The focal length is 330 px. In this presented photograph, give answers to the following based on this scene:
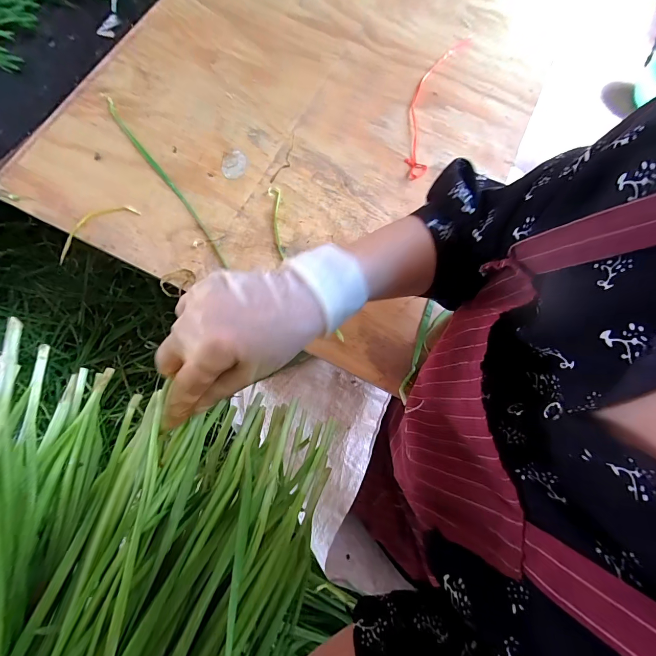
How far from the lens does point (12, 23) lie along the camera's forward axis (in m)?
0.50

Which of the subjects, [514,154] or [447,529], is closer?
[447,529]

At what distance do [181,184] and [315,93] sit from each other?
251mm

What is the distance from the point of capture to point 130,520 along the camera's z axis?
172mm

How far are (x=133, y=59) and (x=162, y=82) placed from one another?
6.3 centimetres

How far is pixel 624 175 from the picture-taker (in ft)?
0.54

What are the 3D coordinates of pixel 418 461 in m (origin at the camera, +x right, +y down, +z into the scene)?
(0.074, 0.109, 0.269)

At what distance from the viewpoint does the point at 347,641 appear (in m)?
0.23

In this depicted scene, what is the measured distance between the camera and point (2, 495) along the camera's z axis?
0.507 feet

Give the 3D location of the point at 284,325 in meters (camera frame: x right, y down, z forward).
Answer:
(-0.026, -0.001, 0.198)

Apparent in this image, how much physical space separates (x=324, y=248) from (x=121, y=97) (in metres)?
0.46

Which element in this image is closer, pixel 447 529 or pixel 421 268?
pixel 447 529

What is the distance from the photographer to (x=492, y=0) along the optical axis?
23.96 inches

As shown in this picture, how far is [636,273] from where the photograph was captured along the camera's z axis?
17.0 centimetres

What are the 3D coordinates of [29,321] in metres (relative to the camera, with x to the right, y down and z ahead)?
(-0.691, -0.015, 0.760)

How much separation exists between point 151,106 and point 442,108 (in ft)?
1.41

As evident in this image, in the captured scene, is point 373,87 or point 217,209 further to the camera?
point 373,87

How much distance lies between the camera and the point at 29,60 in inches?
19.48

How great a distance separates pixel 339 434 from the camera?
1.334ft

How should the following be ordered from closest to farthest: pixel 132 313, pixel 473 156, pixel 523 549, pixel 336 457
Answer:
pixel 523 549 → pixel 336 457 → pixel 473 156 → pixel 132 313

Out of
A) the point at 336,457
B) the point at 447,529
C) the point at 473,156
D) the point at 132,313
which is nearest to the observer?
the point at 447,529

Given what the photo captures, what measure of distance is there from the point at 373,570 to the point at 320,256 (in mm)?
408

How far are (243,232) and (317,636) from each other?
1.715 feet
